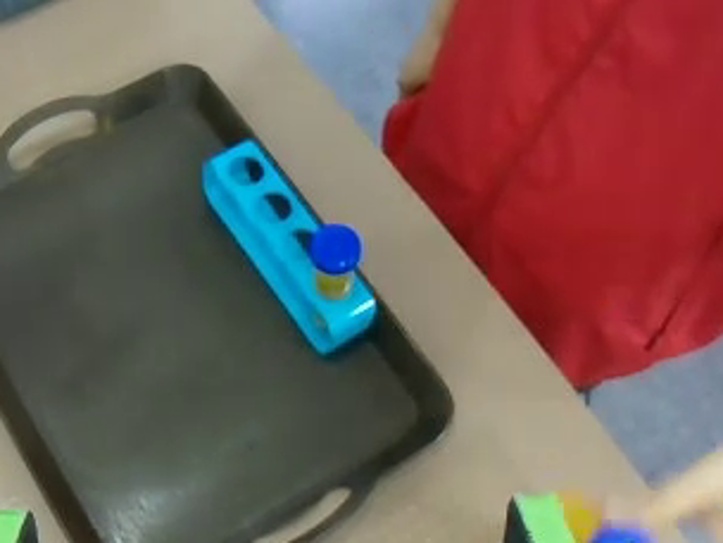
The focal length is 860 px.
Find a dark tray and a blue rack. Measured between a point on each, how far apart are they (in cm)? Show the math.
Dark tray: at (177, 422), depth ~ 62.5 cm
Blue rack: at (250, 196), depth ~ 64.4 cm
Difference in the image plane ~ 17.5 cm
Depth difference = 64.4 - 62.5 = 1.9 cm
Straight-line distance = sqrt(difference in the image plane**2 + depth difference**2) = sqrt(17.5**2 + 1.9**2) = 17.6 cm
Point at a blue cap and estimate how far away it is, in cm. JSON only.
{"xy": [336, 248], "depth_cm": 56.1}
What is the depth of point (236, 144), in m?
0.714
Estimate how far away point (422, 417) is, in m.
0.630
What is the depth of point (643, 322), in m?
0.634
